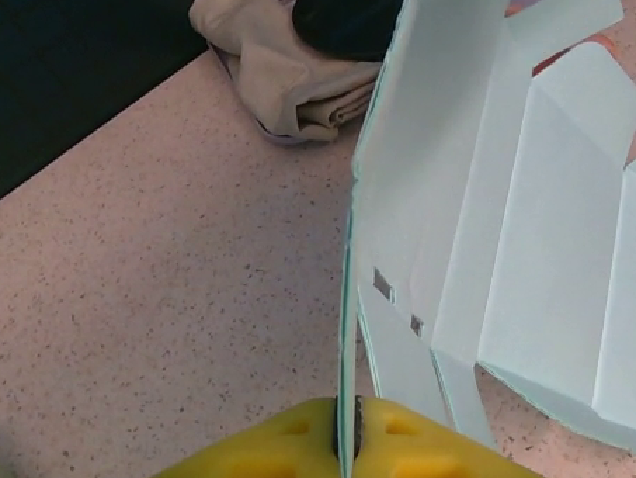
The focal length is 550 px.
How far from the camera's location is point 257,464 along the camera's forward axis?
0.071 meters

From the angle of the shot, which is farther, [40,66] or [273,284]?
[40,66]

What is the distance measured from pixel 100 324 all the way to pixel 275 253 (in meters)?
0.140

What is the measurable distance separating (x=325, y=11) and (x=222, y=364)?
0.355 meters

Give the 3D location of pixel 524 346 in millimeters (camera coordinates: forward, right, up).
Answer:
(242, 93, -48)

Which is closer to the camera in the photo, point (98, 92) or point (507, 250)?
point (507, 250)

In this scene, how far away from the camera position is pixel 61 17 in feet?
1.573

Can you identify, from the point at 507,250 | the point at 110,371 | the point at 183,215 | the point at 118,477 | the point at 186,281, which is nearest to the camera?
the point at 507,250

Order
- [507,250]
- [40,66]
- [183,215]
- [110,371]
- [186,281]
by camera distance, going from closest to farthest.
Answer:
[507,250] < [110,371] < [186,281] < [183,215] < [40,66]

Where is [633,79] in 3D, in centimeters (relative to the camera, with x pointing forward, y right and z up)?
(43.0, 25.7, 13.0)

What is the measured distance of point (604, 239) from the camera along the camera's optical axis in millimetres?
286

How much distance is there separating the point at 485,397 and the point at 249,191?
245 millimetres

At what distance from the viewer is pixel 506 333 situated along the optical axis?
0.235 metres

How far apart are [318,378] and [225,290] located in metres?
0.101

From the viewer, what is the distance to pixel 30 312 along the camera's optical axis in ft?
1.424

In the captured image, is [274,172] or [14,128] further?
[14,128]

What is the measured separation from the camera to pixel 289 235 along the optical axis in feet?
1.377

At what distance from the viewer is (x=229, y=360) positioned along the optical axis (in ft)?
1.217

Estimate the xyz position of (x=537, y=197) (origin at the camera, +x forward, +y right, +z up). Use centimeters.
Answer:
(25.0, 10.2, 1.9)

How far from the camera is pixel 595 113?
277mm

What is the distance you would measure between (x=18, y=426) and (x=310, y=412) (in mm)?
371

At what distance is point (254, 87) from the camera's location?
0.476 m

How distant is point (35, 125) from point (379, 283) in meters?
0.488
